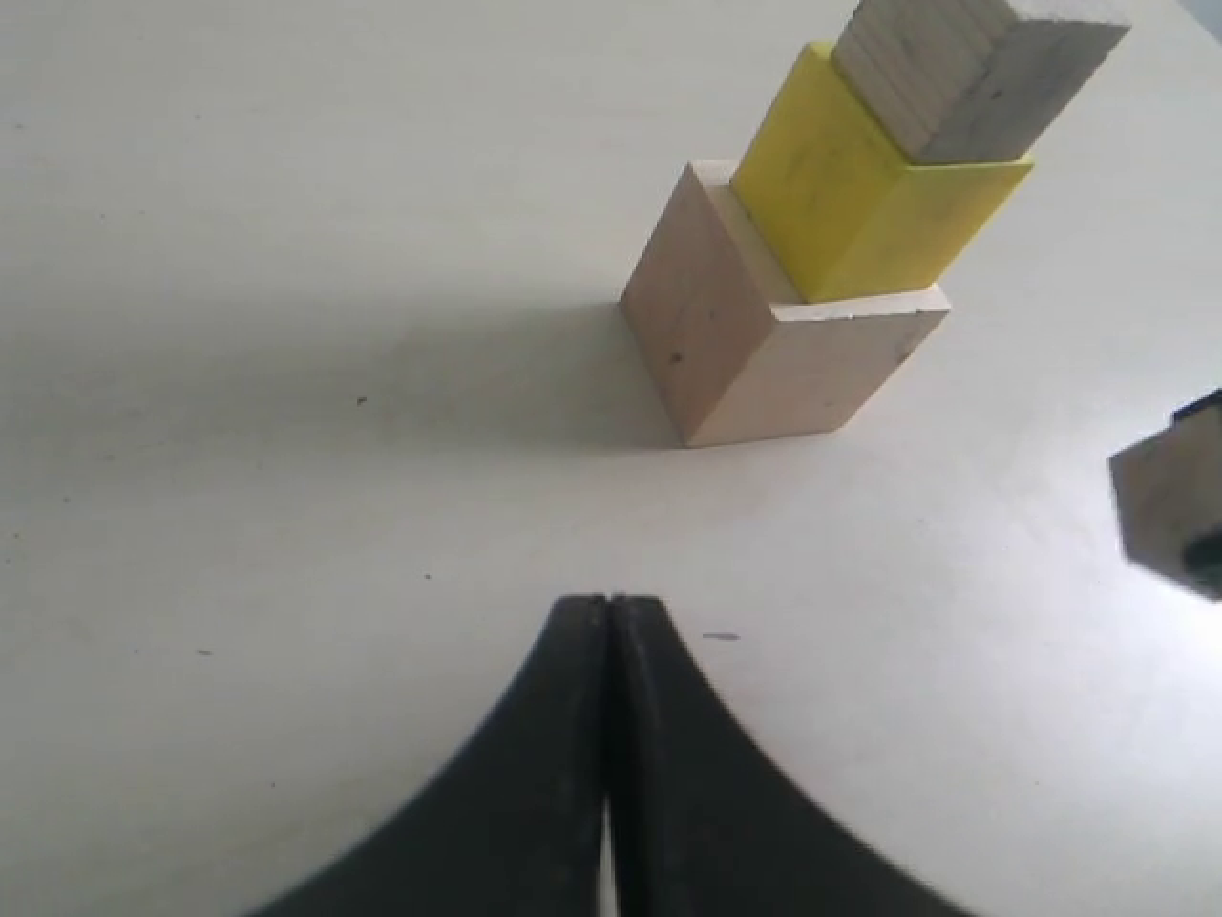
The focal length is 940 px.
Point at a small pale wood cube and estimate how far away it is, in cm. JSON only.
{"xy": [749, 362], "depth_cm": 32.8}
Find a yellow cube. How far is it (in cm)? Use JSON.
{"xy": [860, 220], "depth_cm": 29.4}
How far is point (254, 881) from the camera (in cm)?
24.1
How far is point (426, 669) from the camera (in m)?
0.29
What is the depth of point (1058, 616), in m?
0.39
